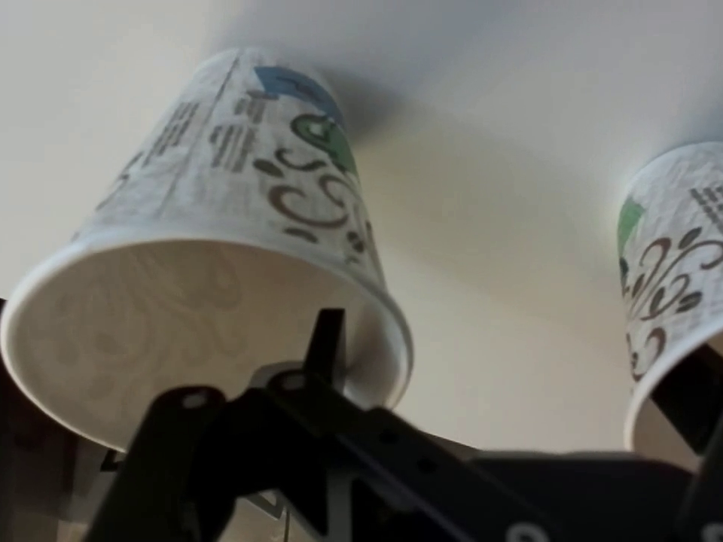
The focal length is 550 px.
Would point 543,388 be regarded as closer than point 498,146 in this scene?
No

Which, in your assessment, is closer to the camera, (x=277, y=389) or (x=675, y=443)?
(x=277, y=389)

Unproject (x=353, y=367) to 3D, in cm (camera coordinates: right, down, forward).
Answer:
(-0.2, 2.8, 15.9)

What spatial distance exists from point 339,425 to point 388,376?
0.182 feet

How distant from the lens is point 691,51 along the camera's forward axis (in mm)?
187

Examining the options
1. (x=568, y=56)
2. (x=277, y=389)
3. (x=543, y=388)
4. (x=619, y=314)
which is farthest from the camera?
(x=543, y=388)

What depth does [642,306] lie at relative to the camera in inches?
6.18

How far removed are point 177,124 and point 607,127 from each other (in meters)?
0.152

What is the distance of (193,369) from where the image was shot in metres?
0.170

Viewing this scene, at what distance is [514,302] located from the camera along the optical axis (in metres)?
0.256

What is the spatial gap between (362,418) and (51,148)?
19.8 cm

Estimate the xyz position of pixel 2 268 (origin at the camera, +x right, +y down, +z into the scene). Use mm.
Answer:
(-168, -1, 268)

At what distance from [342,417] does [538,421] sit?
0.236 metres

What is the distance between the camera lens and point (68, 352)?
14.6cm

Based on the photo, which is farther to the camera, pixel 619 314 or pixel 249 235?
pixel 619 314

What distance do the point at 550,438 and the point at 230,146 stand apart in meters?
0.253

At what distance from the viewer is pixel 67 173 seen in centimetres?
23.5

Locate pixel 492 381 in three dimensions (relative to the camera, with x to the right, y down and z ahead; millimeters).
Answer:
(69, 58, 287)

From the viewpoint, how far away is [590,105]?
0.657 feet

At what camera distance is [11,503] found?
1.005 metres

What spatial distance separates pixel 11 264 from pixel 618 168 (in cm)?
27.2

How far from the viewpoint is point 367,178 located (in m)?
0.225

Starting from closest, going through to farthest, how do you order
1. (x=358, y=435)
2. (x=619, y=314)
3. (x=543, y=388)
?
(x=358, y=435) → (x=619, y=314) → (x=543, y=388)
